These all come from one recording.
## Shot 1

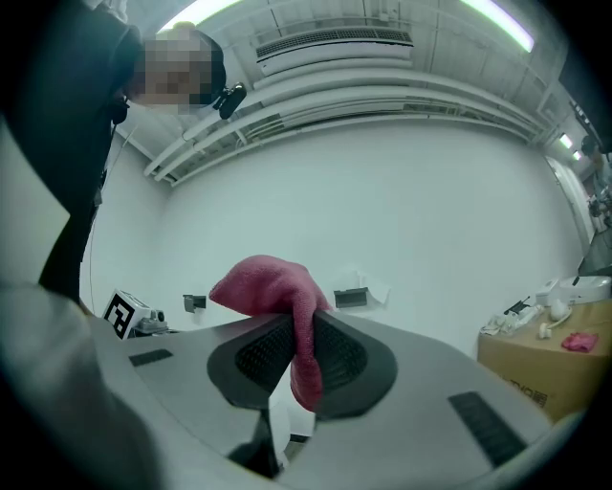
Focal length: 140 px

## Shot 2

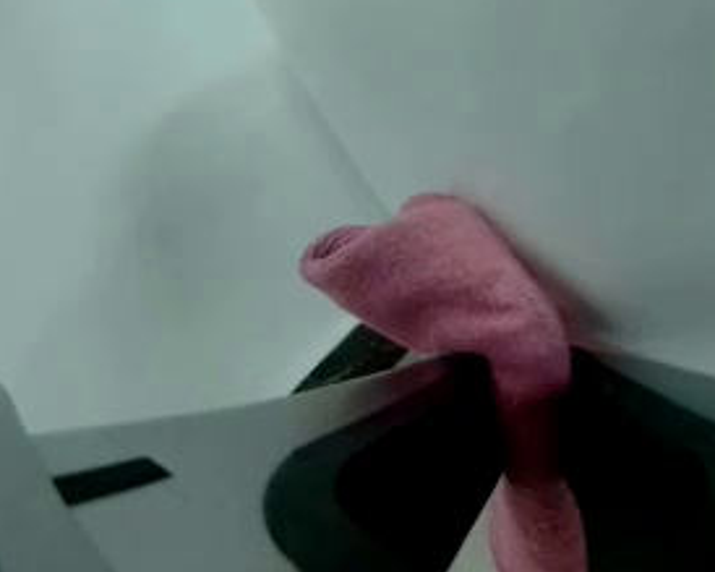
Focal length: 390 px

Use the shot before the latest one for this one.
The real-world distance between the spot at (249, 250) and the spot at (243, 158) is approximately 0.994 metres.
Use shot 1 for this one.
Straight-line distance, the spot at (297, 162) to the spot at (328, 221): 0.601 metres.
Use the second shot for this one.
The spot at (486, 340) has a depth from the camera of 0.102 metres.
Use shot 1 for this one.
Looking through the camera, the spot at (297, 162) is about 1.097 metres away.
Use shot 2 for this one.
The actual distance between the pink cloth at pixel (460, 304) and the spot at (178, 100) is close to 0.278 metres.
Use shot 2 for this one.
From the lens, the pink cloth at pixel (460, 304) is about 0.105 metres away.
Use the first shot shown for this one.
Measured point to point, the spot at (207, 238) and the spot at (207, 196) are 0.477 metres apart.
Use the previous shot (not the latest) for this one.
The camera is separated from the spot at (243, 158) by 1.283 metres.
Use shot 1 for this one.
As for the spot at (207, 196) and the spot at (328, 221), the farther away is the spot at (207, 196).
